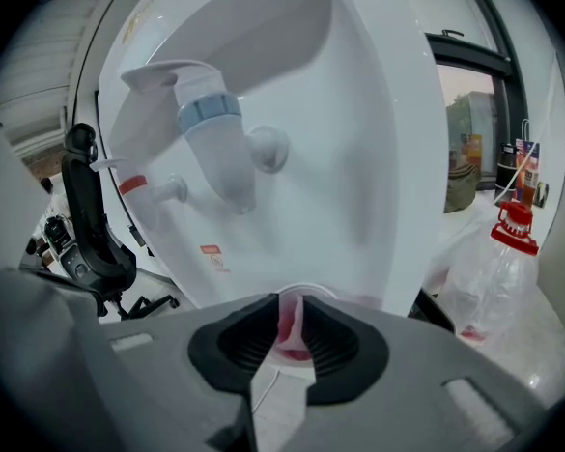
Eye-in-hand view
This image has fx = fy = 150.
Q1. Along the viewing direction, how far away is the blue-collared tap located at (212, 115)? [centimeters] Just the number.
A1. 4.4

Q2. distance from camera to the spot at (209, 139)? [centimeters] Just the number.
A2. 4.8

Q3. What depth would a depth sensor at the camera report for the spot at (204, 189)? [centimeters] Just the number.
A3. 12.1

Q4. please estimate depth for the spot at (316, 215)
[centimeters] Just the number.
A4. 9.7

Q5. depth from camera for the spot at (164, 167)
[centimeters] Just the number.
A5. 12.3

